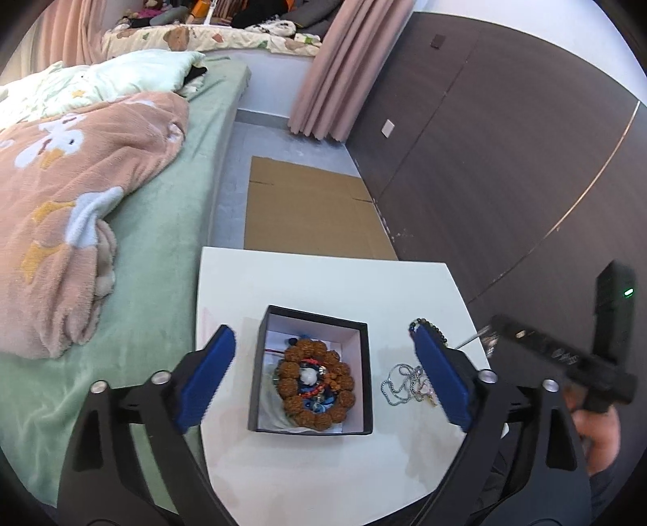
What's the depth of the surface at (226, 113) in this frame? (Unit: mm) Digits only. 602
Report the depth value at the surface at (404, 178). (Unit: mm) Digits only. 1138
Distance between the surface at (193, 292) and the surface at (414, 59) please
(Unit: mm) Digits only. 1537
